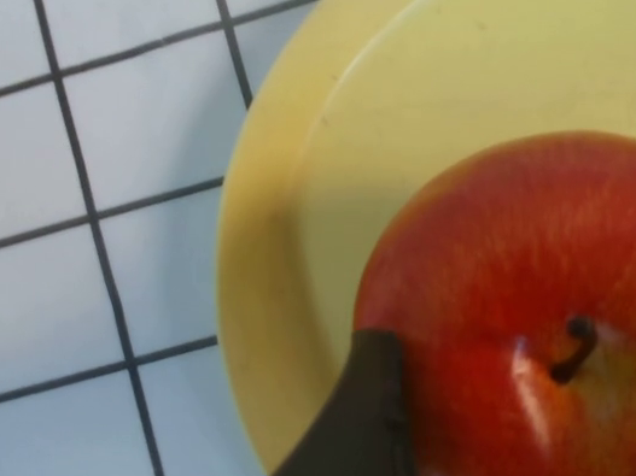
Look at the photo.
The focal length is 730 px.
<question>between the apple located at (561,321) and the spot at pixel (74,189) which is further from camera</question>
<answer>The spot at pixel (74,189)</answer>
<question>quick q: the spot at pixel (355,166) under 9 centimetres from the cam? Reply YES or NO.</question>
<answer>NO</answer>
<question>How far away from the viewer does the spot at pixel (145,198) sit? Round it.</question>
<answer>About 19 centimetres</answer>
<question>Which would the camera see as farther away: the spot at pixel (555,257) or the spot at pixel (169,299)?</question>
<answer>The spot at pixel (169,299)</answer>
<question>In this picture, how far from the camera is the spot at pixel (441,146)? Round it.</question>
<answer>About 18 centimetres</answer>
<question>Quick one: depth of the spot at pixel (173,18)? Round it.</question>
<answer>About 20 centimetres</answer>
